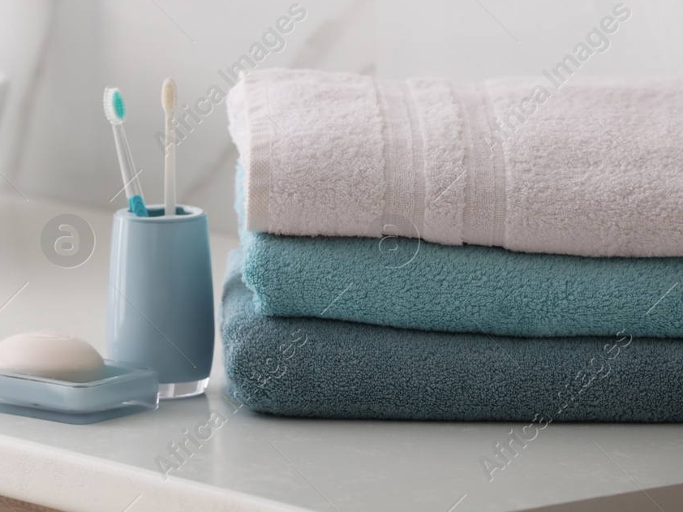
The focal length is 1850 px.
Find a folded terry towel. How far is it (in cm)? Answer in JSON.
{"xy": [498, 372], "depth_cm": 100.4}
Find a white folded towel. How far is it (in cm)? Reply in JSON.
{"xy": [511, 163], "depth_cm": 100.6}
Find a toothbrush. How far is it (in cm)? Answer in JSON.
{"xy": [169, 148], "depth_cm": 107.6}
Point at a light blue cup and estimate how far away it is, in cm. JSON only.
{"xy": [163, 297], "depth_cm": 105.9}
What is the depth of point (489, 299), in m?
1.002
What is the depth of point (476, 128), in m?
1.027
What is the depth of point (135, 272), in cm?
106.3
